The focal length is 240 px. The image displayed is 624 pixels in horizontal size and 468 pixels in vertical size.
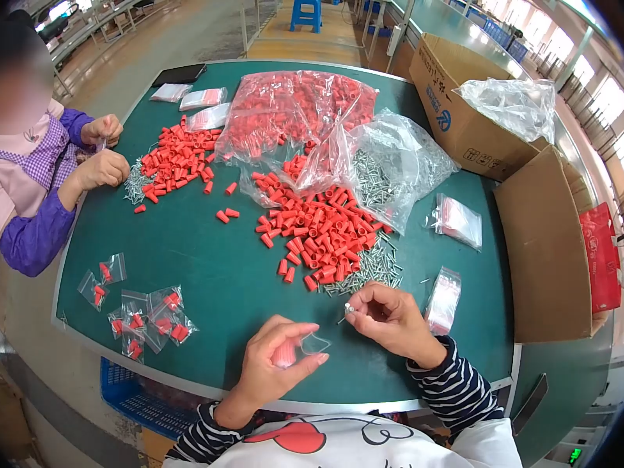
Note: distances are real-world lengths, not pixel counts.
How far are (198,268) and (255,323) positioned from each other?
0.124 metres

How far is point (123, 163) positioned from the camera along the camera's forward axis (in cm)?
34.3

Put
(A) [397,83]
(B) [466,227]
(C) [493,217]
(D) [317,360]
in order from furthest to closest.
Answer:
(A) [397,83], (C) [493,217], (B) [466,227], (D) [317,360]

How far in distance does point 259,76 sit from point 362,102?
9.14 inches

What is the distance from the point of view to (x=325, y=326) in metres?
0.325

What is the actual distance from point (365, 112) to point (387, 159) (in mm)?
103

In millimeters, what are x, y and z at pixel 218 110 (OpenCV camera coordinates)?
(-192, -261, 427)

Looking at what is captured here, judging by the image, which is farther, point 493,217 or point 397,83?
point 397,83

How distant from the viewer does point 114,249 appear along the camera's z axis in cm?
32.3

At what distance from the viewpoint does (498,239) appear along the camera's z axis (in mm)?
402

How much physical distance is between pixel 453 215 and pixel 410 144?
5.84 inches

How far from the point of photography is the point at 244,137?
405 millimetres

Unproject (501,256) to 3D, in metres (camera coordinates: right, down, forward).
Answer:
(0.402, 0.044, 0.388)

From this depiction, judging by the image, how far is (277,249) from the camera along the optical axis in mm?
356

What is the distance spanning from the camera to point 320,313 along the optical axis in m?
0.331

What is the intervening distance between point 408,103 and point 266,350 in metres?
0.622

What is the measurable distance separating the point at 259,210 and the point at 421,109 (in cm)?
48.9

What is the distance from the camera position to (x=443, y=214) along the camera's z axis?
1.260 feet

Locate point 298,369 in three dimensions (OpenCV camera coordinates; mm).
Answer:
(-13, 152, 237)

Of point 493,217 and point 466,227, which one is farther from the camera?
point 493,217

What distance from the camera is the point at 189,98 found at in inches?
17.82

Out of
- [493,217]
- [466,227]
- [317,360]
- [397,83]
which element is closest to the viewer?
[317,360]
